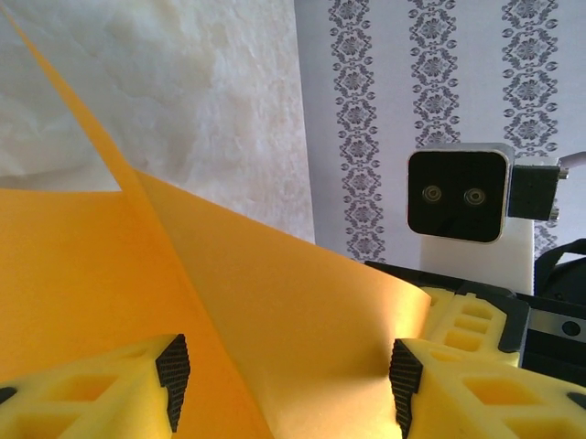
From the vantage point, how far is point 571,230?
54.8 centimetres

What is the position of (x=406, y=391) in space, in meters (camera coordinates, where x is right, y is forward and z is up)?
(0.028, 0.082, -0.039)

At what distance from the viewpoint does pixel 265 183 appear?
43.5 centimetres

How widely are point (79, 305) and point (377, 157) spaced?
563mm

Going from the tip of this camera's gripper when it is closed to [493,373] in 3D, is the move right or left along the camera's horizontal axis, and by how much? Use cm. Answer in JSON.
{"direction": "right", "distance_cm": 4.0}

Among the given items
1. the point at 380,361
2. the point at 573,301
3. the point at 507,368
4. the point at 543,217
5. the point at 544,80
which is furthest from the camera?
the point at 544,80

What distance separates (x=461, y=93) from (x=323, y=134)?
0.236 m

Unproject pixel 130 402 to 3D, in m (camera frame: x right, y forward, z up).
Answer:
(-0.027, 0.062, -0.032)

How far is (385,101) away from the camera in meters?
0.622

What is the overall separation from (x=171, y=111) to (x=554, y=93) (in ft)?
1.864

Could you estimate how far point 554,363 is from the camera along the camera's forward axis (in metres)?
0.151

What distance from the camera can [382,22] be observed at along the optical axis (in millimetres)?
604

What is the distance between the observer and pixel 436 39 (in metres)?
0.581

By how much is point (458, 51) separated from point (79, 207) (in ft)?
1.995

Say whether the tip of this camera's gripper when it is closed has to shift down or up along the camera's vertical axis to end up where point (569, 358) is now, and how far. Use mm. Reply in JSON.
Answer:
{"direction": "down", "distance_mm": 23}

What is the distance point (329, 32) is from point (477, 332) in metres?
0.634

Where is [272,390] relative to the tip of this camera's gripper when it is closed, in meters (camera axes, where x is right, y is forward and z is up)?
(-0.005, 0.001, -0.010)

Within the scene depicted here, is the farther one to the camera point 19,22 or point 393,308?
point 19,22

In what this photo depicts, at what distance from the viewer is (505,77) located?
1.824 feet

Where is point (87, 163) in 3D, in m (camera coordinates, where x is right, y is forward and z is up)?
(-0.115, 0.205, 0.034)

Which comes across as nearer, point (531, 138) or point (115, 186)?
point (115, 186)

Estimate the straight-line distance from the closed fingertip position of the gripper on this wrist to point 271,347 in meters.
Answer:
0.007

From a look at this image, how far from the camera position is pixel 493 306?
13.7 centimetres

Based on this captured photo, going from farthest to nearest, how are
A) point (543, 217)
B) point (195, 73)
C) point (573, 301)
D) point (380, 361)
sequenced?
point (195, 73) → point (573, 301) → point (543, 217) → point (380, 361)

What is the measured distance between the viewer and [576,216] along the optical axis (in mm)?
543

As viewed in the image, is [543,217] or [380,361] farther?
[543,217]

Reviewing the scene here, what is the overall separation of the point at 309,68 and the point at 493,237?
22.63 inches
